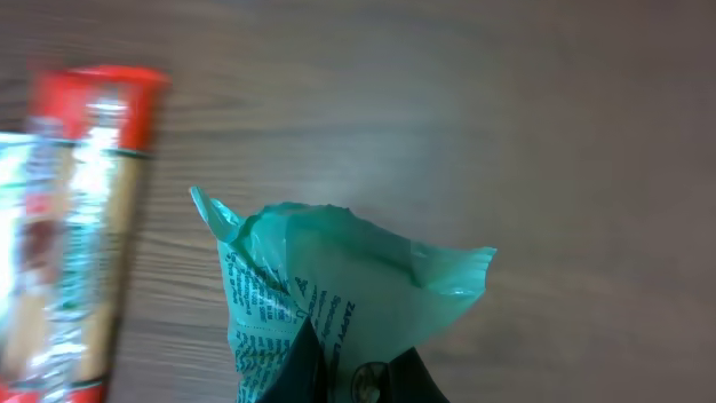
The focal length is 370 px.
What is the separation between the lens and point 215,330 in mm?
311

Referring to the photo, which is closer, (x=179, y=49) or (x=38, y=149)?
(x=38, y=149)

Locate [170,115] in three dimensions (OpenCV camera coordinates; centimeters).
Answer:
(-16.2, -7.5, 31.8)

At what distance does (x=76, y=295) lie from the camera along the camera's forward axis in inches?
10.80

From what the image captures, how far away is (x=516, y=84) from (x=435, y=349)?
24.0 centimetres

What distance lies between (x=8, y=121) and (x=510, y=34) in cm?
44.5

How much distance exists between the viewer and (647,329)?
0.319m

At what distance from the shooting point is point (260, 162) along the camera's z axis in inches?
12.51

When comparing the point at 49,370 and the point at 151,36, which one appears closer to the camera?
the point at 49,370

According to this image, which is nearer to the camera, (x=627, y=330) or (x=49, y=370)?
(x=49, y=370)

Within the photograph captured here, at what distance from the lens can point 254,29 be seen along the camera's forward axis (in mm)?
322

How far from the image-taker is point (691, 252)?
322 millimetres

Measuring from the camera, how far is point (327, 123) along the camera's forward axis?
0.320m

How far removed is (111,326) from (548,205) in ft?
1.254

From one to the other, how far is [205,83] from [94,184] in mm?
121

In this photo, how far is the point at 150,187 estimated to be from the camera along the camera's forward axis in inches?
12.40

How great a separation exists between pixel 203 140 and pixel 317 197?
11.1 centimetres

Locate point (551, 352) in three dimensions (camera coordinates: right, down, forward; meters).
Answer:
(0.165, 0.128, 0.316)

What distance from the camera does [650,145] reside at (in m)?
0.325

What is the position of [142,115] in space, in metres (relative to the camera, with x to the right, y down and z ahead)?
(-0.174, -0.070, 0.294)

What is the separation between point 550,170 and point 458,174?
81 mm
